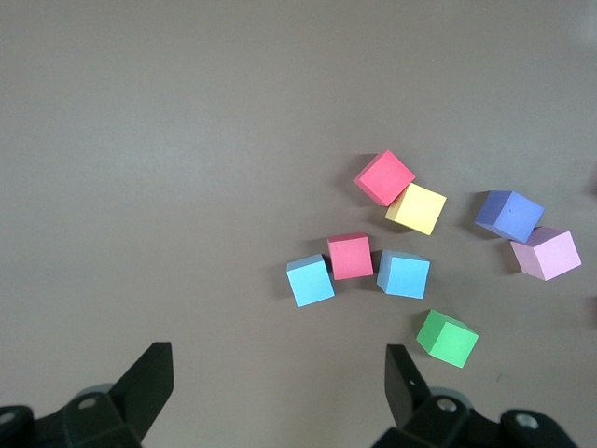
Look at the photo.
If the gripper moved a little to the right in this view, would it get closer to the yellow block at 415,209? Yes
If this picture were projected onto a screen, which side would the yellow block at 415,209 be on for the audience in front: right or left? Right
